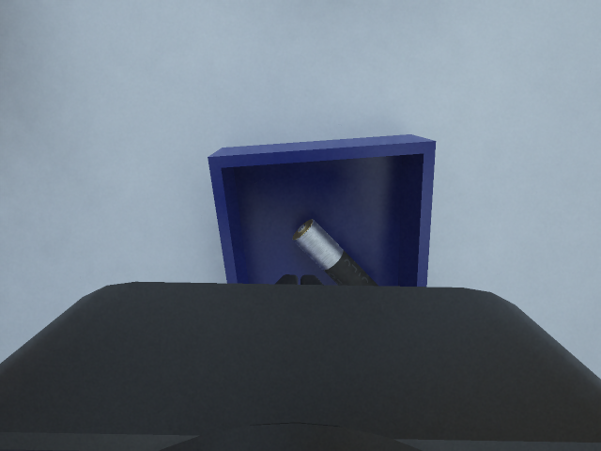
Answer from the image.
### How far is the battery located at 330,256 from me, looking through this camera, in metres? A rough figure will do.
0.21 metres

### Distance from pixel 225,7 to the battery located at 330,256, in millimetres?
148 millimetres

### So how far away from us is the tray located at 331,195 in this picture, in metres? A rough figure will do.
0.22 metres

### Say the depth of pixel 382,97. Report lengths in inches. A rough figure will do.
8 inches

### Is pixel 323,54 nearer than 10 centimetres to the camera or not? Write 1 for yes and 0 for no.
0

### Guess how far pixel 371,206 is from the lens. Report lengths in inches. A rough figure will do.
9 inches

